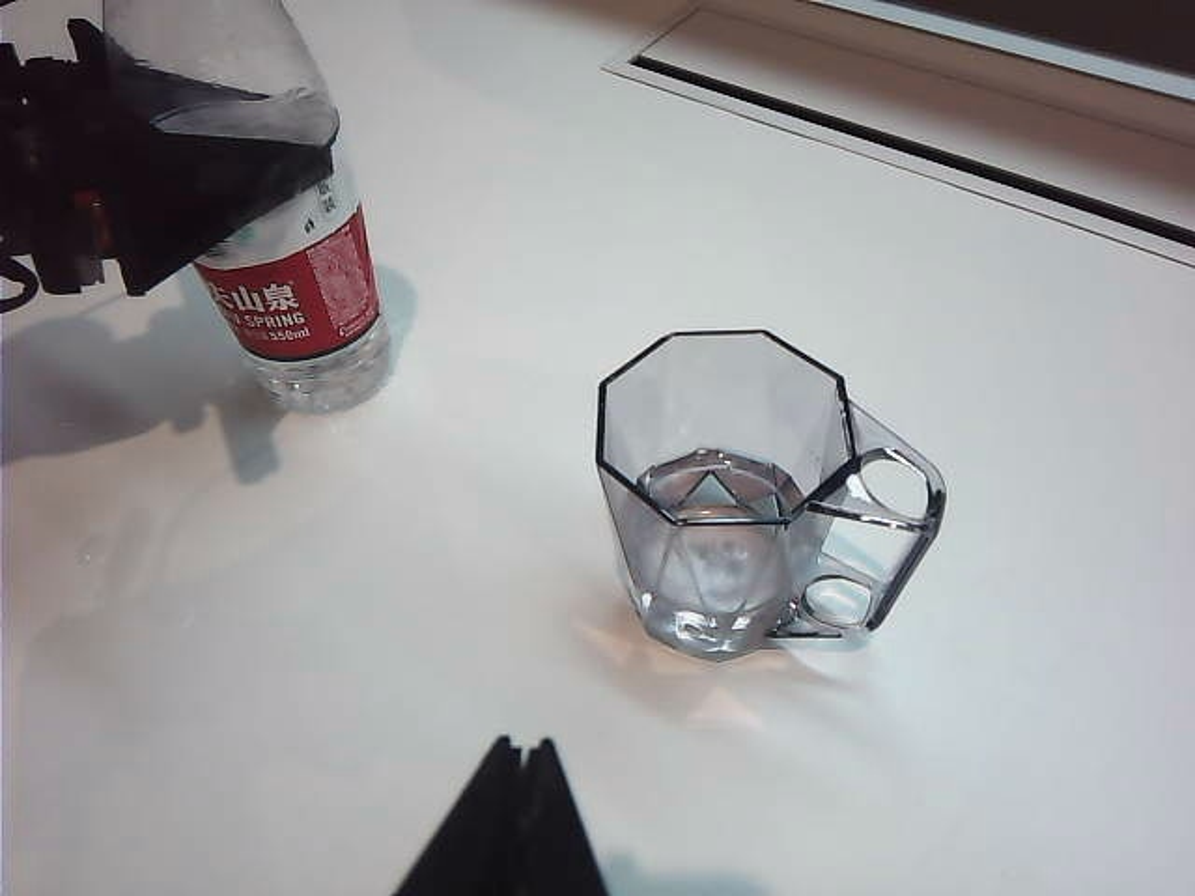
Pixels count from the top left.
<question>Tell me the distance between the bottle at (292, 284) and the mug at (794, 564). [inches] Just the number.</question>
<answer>8.7</answer>
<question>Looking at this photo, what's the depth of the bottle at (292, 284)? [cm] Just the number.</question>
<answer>33.8</answer>
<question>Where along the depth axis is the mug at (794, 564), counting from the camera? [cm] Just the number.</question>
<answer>27.5</answer>
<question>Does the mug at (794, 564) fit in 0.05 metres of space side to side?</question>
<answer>Nope.</answer>
